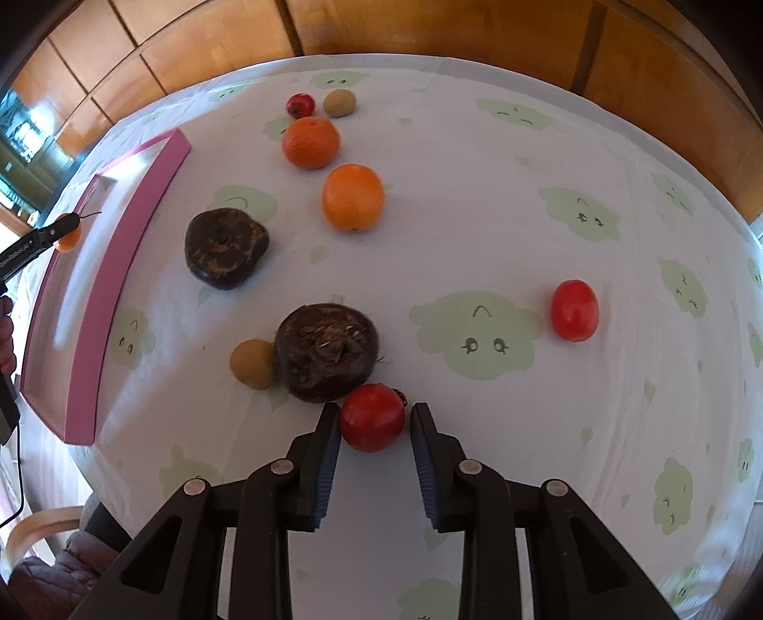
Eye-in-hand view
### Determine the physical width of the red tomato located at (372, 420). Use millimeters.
25mm

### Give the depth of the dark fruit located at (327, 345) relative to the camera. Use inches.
4.6in

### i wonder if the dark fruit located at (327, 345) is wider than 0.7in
Yes

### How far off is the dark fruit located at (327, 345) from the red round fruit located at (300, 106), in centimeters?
21.3cm

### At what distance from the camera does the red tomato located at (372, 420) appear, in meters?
0.106m

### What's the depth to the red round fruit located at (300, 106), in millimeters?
188mm

